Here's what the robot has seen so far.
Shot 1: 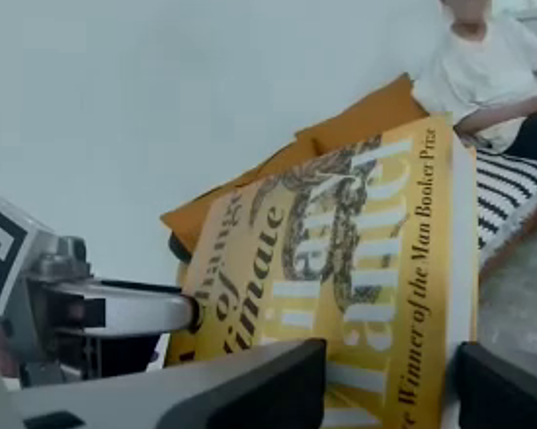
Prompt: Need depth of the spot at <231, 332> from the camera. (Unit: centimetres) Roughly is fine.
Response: 15 cm

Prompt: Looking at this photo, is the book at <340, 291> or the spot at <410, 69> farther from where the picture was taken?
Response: the spot at <410, 69>

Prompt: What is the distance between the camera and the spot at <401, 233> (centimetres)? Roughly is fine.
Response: 10 cm

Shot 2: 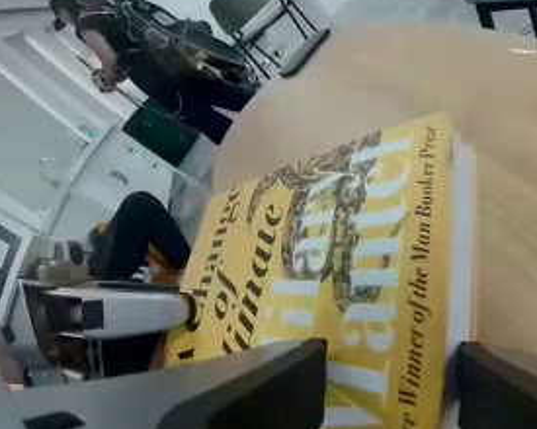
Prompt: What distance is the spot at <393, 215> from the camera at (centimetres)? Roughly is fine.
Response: 10 cm

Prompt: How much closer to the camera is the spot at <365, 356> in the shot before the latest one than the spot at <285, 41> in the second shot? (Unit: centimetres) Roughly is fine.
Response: 270 cm

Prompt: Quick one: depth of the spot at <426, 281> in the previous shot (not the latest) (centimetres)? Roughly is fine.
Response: 9 cm

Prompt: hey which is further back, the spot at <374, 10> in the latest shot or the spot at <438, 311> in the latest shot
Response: the spot at <374, 10> in the latest shot

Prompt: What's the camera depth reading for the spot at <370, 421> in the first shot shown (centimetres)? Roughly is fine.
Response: 8 cm

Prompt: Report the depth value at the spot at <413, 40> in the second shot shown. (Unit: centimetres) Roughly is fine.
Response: 36 cm

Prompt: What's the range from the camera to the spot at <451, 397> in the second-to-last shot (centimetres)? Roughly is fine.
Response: 7 cm

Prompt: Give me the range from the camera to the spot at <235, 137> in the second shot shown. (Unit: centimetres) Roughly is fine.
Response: 70 cm

